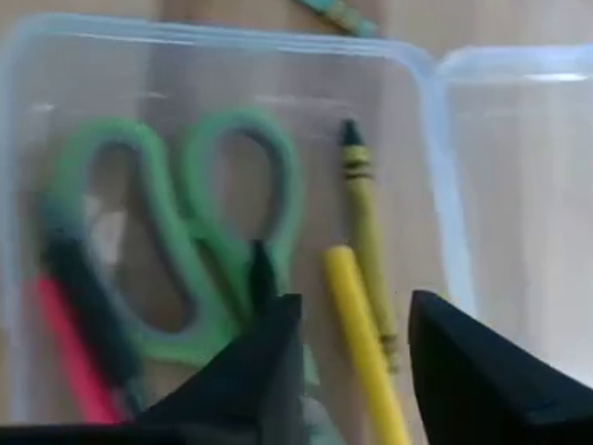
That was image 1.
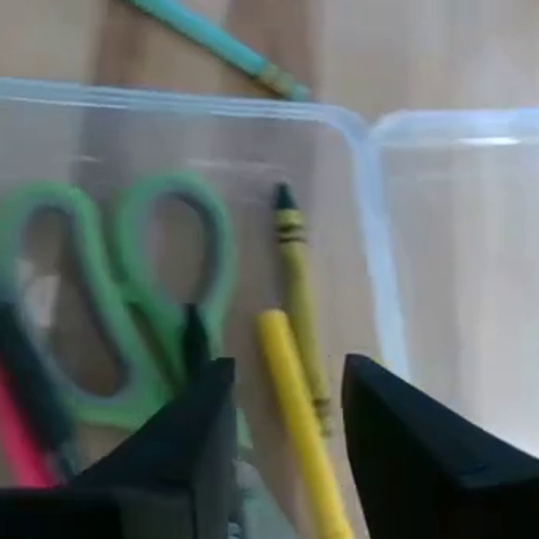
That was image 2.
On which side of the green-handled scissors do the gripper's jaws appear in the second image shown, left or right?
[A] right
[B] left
A
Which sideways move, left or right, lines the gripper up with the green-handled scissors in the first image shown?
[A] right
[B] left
B
